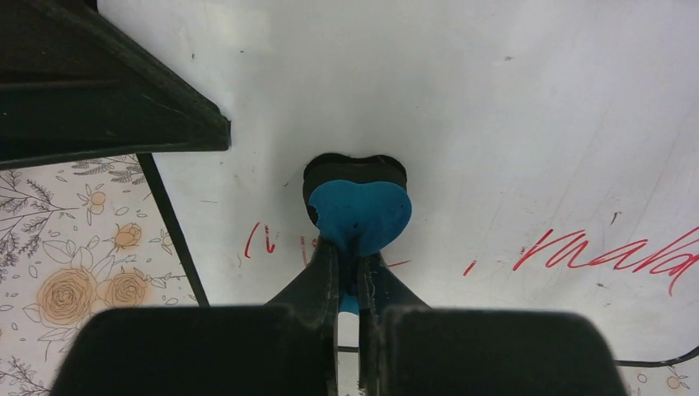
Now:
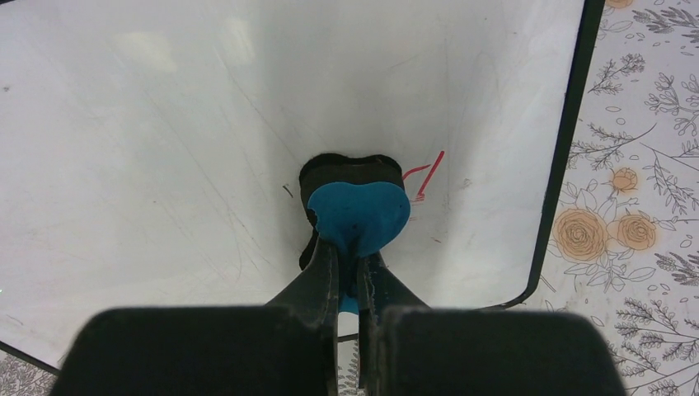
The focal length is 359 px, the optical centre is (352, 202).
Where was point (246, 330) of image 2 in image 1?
on the gripper
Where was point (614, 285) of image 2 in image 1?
out of view
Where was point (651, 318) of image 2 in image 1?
out of view
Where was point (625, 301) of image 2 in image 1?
out of view
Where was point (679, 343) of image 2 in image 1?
out of view
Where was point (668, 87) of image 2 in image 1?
out of view
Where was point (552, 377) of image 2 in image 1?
on the gripper
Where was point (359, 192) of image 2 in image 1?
moved
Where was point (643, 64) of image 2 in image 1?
out of view
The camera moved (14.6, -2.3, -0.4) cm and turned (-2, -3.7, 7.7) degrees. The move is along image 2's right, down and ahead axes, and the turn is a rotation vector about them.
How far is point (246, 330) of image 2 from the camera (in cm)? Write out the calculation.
Match in image 1: it moves with the camera, so can't triangulate
Estimated depth ~ 3.4 cm
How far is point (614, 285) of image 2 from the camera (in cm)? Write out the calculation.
Match in image 1: out of view, so can't triangulate
Estimated depth ~ 25.3 cm
